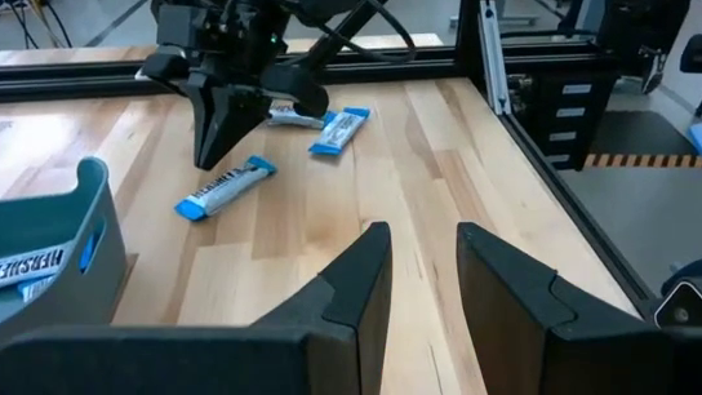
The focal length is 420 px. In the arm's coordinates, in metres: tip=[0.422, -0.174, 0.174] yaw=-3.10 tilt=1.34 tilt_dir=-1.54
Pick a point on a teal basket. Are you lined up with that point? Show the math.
Teal basket: at (26, 225)
Going straight down, the gripper lands: below the image
Gap right in the image ~ -0.271 m
Gap up in the image ~ 0.149 m
Image right, in the arm's axes = (cos(yaw), sin(yaw)) = (cos(-3.10), sin(-3.10)) = (-0.999, -0.042)
Image up, in the arm's axes = (-sin(yaw), cos(yaw)) = (0.042, -0.999)
Move = gap right * image right + gap up * image up = -0.271 * (-0.999, -0.042) + 0.149 * (0.042, -0.999) = (0.277, -0.137) m
Goal = tip + move = (0.422, -0.174) + (0.277, -0.137) = (0.699, -0.311) m
Length of the move = sqrt(0.277**2 + (-0.137)**2) = 0.309 m
Lined up (within 0.02 m)? 0.309 >= 0.02, so no
